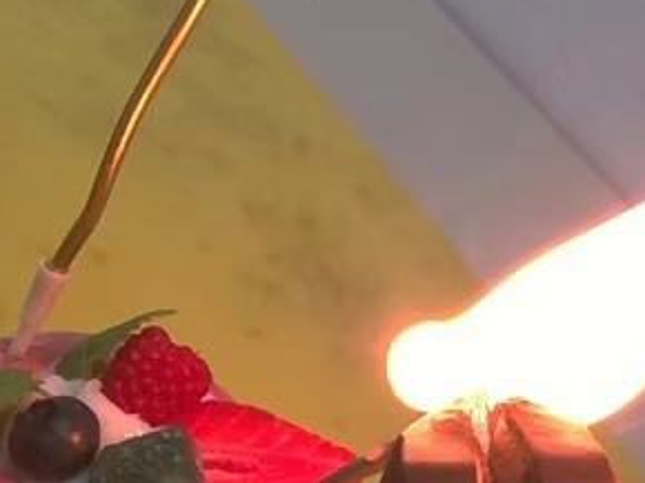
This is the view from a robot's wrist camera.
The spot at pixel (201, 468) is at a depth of 15.9 cm.
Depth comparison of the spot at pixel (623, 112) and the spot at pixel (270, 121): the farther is the spot at pixel (623, 112).
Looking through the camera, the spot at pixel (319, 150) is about 44.5 cm away.
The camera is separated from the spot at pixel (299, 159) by 42.7 cm.
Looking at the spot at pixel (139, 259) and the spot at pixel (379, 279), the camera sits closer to the spot at pixel (139, 259).
